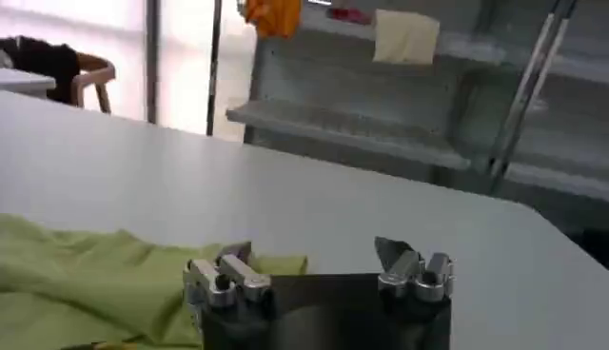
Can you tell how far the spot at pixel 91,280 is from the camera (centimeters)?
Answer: Estimated at 22.9 cm.
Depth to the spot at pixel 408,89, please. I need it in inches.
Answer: Depth: 55.0 in.
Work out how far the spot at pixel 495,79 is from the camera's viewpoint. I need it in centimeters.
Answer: It's 127.9 cm away.
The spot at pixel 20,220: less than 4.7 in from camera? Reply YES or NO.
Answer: NO
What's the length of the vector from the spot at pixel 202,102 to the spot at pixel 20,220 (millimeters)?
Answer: Close to 1627 mm.
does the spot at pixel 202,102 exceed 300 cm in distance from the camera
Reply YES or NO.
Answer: NO
